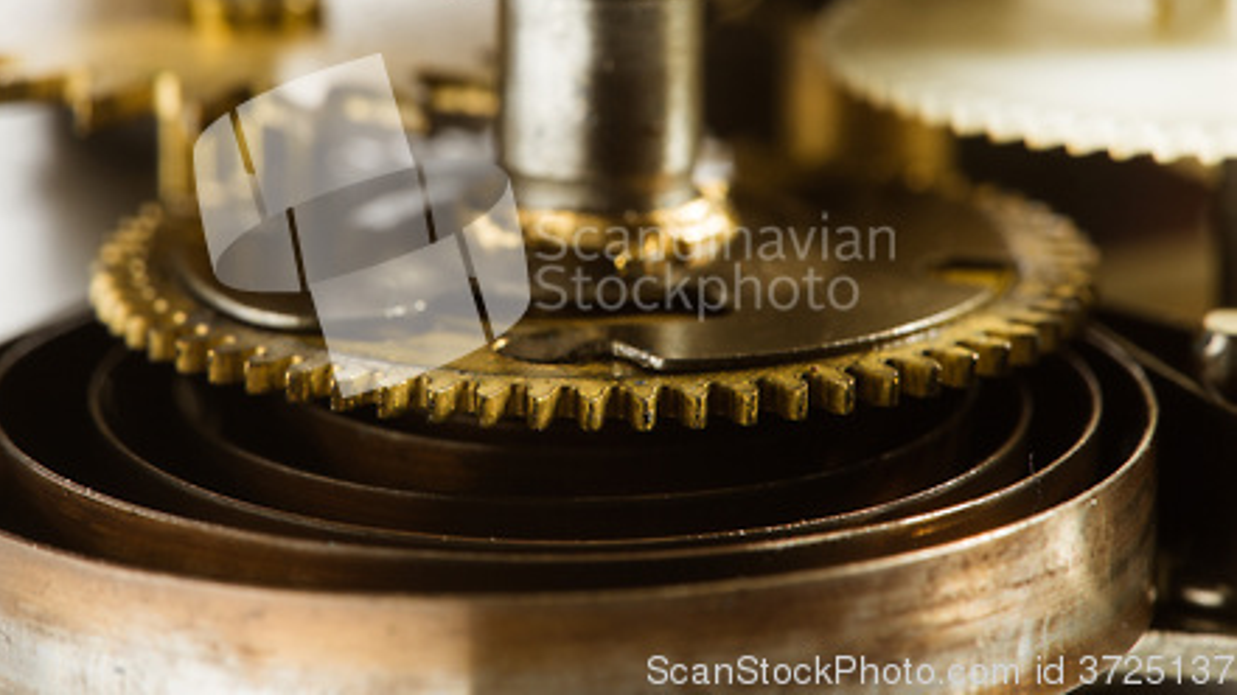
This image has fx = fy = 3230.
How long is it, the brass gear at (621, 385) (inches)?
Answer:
1.3 inches.
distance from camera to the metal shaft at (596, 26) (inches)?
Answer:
4.5 inches.
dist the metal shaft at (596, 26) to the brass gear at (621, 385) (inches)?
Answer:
0.6 inches.
